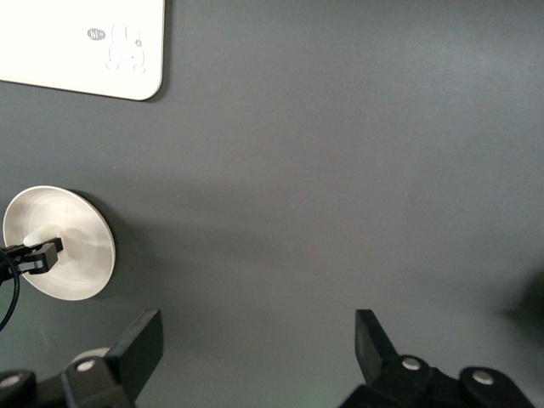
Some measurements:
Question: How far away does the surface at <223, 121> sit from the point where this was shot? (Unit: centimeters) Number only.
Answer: 46.7

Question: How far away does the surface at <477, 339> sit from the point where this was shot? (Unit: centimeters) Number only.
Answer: 49.4

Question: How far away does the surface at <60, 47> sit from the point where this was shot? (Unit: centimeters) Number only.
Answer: 47.1

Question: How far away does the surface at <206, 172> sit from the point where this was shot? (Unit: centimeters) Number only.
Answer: 49.1

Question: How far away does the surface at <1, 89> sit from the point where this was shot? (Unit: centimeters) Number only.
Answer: 50.6

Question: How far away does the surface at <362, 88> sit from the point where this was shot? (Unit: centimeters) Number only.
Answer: 42.7

